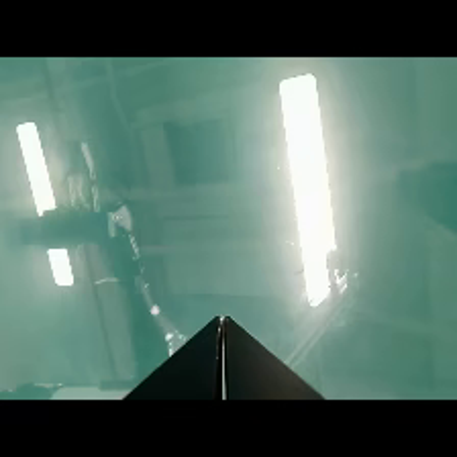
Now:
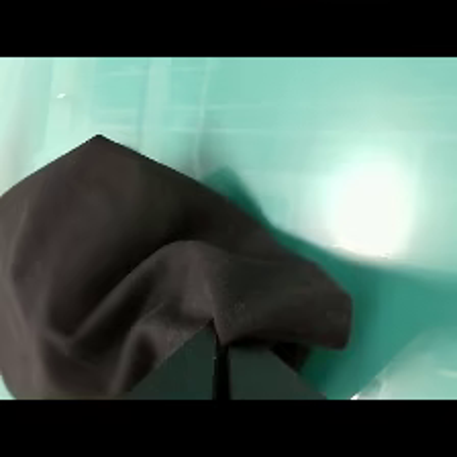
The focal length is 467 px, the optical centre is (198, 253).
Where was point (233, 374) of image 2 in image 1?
on the gripper
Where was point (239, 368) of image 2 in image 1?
on the gripper
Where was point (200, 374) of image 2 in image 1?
on the gripper
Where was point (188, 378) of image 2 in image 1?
on the gripper
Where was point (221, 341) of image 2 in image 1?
on the gripper
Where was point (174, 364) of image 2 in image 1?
on the gripper
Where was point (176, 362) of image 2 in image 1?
on the gripper
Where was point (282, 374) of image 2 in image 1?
on the gripper
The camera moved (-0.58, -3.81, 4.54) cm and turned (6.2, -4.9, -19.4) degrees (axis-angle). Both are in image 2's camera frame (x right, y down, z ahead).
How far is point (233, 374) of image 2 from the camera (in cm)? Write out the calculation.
Match in image 1: it moves with the camera, so can't triangulate
Estimated depth ≈ 12.0 cm
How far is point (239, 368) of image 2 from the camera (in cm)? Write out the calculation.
Match in image 1: it moves with the camera, so can't triangulate
Estimated depth ≈ 12.3 cm
